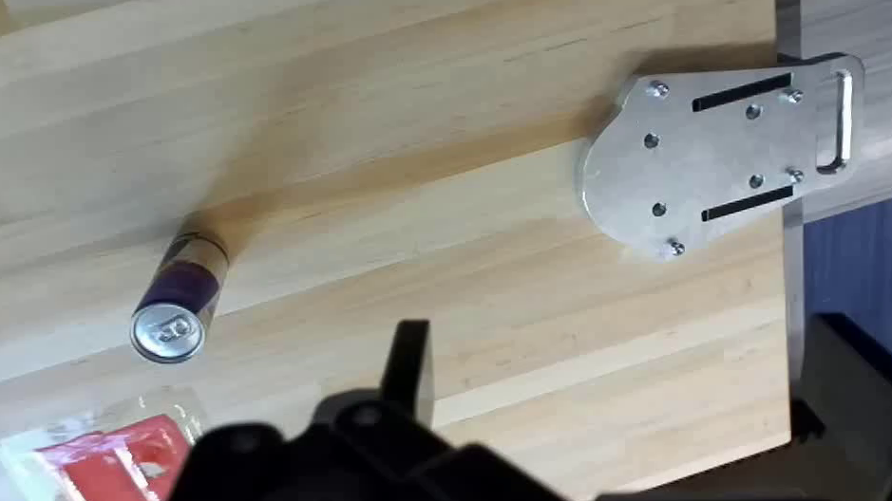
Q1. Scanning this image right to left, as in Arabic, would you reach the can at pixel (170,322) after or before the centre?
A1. after

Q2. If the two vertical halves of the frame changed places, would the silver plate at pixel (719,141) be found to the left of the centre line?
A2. yes

